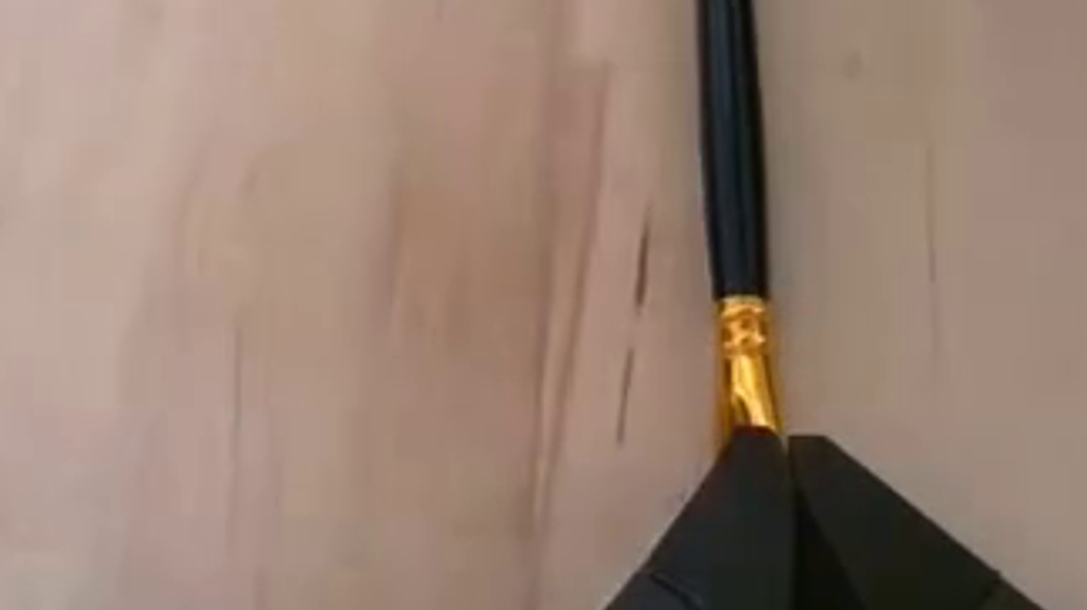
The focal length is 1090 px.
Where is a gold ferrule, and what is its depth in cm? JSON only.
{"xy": [746, 370], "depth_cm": 10.9}
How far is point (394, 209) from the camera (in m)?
0.117
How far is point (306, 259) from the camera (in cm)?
11.5
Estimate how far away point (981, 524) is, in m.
0.107
